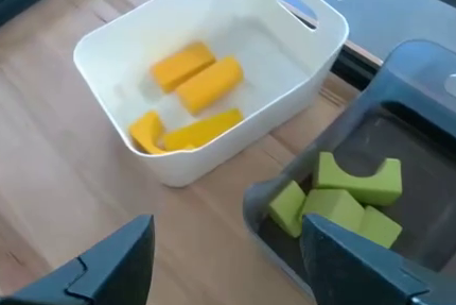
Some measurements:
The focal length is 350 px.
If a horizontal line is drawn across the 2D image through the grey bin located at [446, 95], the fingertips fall below it.
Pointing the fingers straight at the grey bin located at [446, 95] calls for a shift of 0.18 m to the right and 0.02 m up.
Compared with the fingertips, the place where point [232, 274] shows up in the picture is lower.
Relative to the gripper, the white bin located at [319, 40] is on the right.
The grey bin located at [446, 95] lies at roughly 0.26 m from the camera.
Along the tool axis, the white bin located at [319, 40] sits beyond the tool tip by 0.22 m.
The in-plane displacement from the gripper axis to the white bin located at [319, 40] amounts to 0.09 m to the right and 0.06 m up.
